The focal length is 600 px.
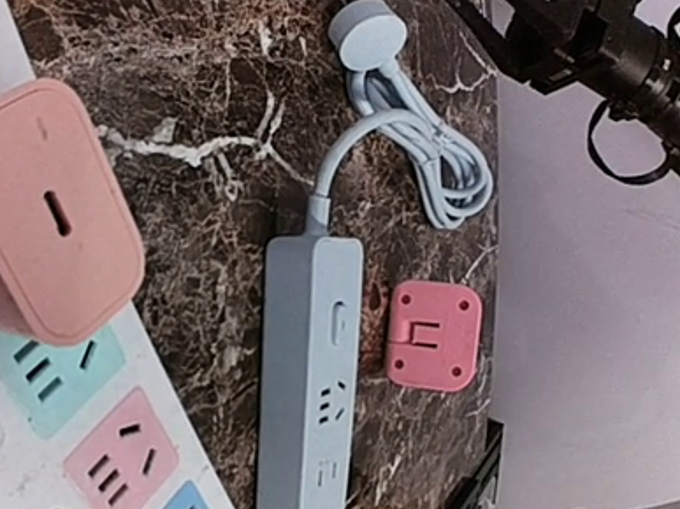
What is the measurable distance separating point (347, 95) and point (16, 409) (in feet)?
0.788

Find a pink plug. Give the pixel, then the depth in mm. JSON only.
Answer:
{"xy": [43, 211], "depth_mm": 86}

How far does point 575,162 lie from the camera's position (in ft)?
2.060

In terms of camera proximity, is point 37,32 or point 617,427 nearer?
point 37,32

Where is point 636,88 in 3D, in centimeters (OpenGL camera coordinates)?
(17.7, 10.1, -32.2)

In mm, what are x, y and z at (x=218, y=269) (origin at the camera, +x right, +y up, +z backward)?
(-48, -6, -234)

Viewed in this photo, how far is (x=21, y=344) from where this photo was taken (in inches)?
4.96

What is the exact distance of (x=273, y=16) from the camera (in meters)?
0.255

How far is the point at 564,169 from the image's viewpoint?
0.635 m

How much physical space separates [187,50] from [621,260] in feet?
1.810

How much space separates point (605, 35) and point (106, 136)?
25.9 centimetres

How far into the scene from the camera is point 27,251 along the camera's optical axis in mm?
84

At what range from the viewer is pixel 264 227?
0.258m

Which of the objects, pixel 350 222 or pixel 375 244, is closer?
pixel 350 222

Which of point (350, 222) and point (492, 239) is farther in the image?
point (492, 239)

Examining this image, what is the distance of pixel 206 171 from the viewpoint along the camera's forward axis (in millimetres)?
224

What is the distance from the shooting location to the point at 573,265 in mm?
645

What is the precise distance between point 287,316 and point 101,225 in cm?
16.0
